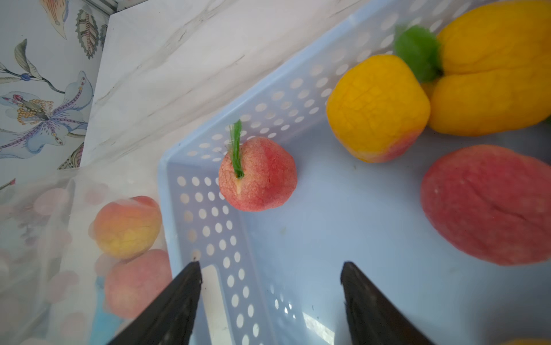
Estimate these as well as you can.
[request] Locate a red peach with one point. Format: JSON
[reply] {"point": [258, 175]}
[request] Work out how far the spot at pixel (234, 45) is from the camera's viewpoint. In cm, please. No need to be exact. Format: JSON
[reply] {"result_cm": 25}
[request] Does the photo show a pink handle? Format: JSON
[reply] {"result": false}
